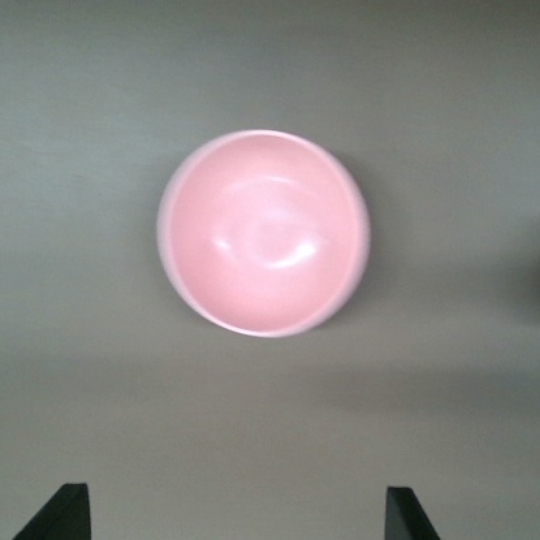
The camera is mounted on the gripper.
<question>In the gripper's frame of reference, is the pink bowl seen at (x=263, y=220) up or down from the jaws' axis, and how much? (in cm) Just the number. Count down as positive.</question>
<answer>-10.4</answer>
<question>Is the pink bowl beyond where the jaws end up after a 30 centimeters advance along their pointing direction?</question>
<answer>no</answer>
<question>What lateral offset do the fingertips have to make up to be aligned with the pink bowl? (in cm) Just the number. Count right as positive.</question>
<answer>0.3</answer>
